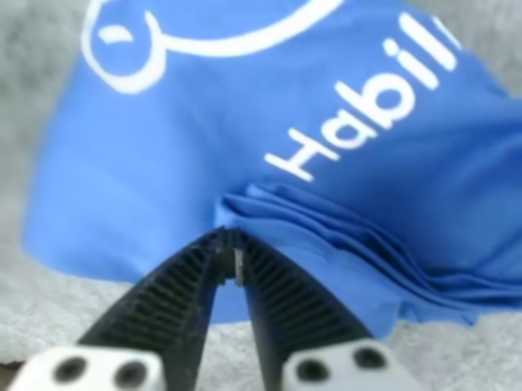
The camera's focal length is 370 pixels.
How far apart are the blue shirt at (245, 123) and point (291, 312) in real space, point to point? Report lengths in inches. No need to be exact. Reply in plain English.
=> Estimated: 3 in.
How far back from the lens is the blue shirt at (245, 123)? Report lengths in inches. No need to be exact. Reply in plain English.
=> That's 5 in.
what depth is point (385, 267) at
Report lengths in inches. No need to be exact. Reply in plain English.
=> Approximately 6 in.
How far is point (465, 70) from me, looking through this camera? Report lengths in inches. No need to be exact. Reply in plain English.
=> Somewhere near 4 in.
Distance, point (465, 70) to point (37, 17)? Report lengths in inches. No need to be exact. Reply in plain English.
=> Approximately 6 in.
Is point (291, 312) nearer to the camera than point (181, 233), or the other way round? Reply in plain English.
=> Point (291, 312) sits closer.
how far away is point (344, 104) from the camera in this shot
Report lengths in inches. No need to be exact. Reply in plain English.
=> Close to 5 in.
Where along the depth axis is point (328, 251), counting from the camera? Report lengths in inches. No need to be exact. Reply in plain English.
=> That's 6 in.
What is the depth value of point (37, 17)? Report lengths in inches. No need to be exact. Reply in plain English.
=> Looks like 5 in.
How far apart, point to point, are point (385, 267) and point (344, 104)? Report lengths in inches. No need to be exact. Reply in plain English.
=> My estimate is 3 in.
